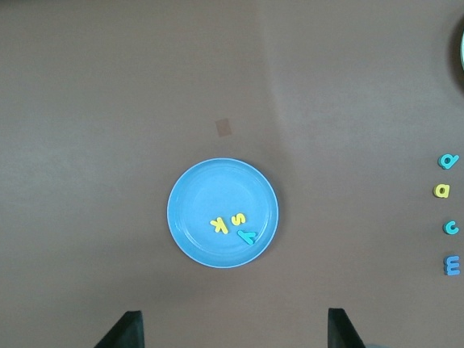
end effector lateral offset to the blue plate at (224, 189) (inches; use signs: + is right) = -1.9
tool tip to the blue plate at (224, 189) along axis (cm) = 41.0
